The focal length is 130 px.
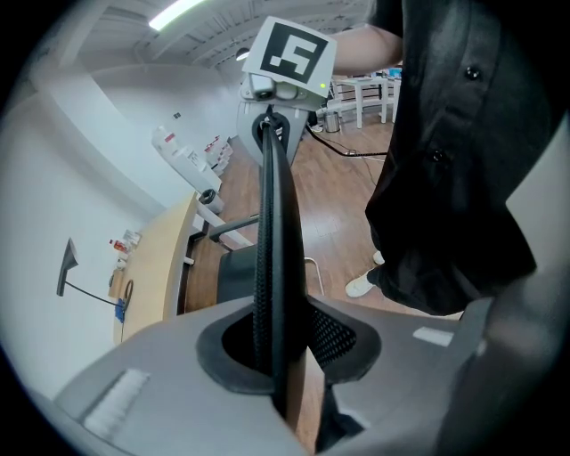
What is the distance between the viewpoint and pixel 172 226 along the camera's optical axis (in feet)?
1.970

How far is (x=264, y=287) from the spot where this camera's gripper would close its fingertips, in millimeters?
52

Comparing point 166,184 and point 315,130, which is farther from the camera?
point 315,130

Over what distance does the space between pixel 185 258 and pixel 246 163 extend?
1891 mm

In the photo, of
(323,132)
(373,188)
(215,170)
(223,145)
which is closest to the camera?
(373,188)

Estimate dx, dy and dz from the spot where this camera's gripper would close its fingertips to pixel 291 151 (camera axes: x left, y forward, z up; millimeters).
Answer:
(-3, 72, 165)

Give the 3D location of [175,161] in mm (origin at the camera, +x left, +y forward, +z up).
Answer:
(1522, 1457, 918)

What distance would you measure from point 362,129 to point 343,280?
89.72 inches

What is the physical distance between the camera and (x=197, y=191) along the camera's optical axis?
6.129ft

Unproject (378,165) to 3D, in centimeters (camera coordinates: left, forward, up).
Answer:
(-106.5, 126.3, 70.6)

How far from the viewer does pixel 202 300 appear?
1.201 meters

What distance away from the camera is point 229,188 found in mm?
2049

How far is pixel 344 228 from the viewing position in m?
1.074

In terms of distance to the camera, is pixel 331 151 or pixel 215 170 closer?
pixel 331 151

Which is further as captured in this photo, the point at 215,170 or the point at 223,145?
the point at 223,145

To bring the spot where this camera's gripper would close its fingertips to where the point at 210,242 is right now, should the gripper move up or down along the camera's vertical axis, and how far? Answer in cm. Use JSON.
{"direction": "down", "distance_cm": 14.7}

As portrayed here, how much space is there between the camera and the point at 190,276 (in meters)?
1.425

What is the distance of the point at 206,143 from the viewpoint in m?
2.477

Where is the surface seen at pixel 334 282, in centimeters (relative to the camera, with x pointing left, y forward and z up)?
(-36.4, 90.2, -40.9)

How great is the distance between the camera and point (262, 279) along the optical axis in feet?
0.220

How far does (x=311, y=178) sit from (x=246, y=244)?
102.4cm

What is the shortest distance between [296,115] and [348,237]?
3.424 feet

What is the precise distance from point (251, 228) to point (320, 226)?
75.0 cm

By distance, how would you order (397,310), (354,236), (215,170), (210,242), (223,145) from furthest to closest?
1. (223,145)
2. (215,170)
3. (210,242)
4. (354,236)
5. (397,310)

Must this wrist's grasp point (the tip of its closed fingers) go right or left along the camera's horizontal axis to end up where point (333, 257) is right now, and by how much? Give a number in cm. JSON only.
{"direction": "right", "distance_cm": 37.3}

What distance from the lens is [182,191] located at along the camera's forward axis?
142.4cm

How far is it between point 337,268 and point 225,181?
7.378 feet
